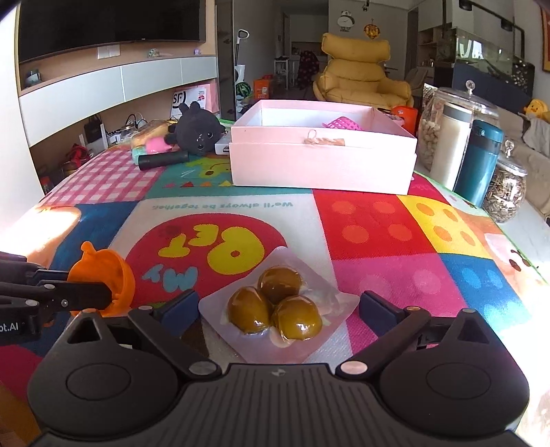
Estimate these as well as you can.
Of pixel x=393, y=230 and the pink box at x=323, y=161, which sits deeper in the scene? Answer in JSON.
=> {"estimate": "pink box at x=323, y=161"}
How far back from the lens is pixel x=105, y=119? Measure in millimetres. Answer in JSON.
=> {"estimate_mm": 1169}
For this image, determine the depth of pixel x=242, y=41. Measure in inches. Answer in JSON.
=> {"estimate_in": 97.7}
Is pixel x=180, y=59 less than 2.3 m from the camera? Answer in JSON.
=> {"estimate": true}
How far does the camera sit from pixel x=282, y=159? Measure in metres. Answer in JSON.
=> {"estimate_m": 0.257}
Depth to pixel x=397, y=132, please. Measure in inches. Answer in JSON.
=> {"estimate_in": 10.9}
